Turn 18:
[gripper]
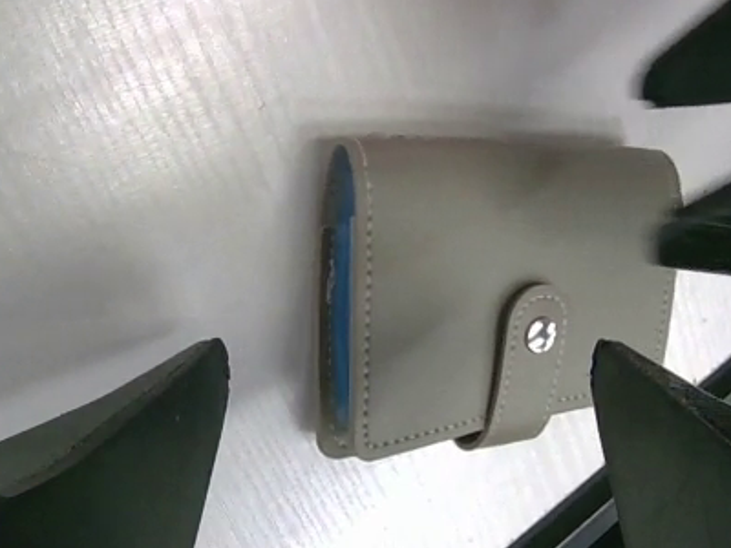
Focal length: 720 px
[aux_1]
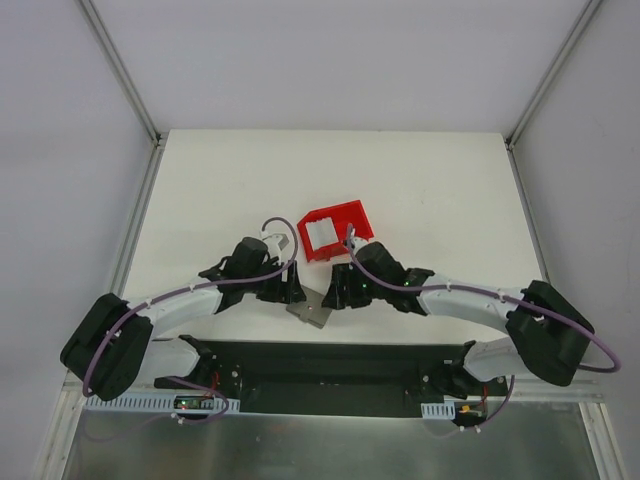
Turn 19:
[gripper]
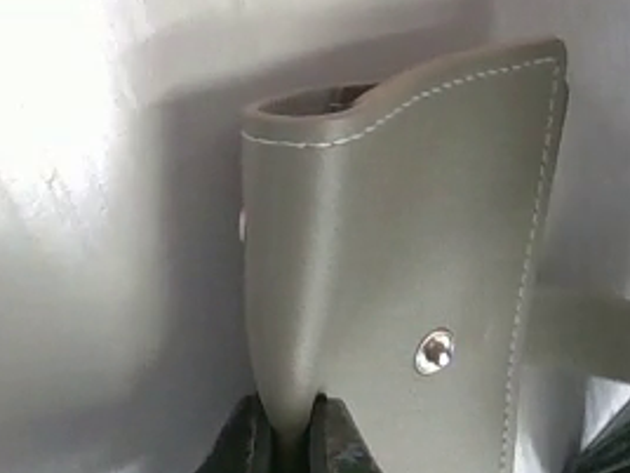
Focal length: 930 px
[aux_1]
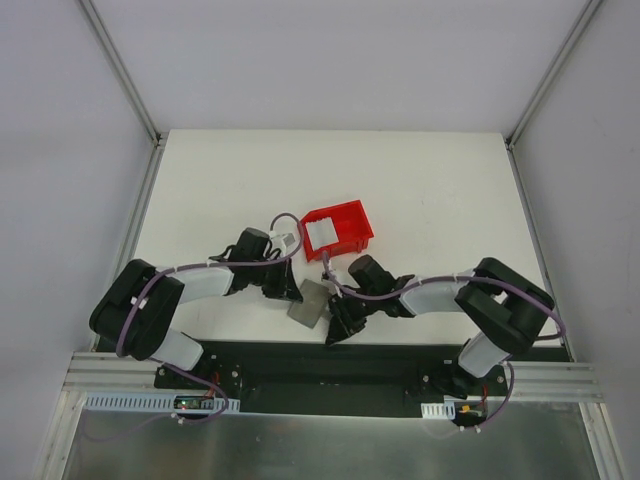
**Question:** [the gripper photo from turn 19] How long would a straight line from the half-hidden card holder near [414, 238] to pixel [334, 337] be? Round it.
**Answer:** 0.02 metres.

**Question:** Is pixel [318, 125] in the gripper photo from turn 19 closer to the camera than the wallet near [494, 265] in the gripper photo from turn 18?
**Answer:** Yes.

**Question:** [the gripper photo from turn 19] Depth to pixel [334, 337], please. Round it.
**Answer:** 0.14 metres.

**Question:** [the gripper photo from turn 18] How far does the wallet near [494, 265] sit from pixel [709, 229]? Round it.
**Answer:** 0.05 metres.

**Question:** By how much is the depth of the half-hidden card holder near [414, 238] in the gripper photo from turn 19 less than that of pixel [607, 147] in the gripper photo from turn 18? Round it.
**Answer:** 0.05 metres.

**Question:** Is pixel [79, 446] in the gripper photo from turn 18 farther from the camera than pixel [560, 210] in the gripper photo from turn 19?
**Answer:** No.

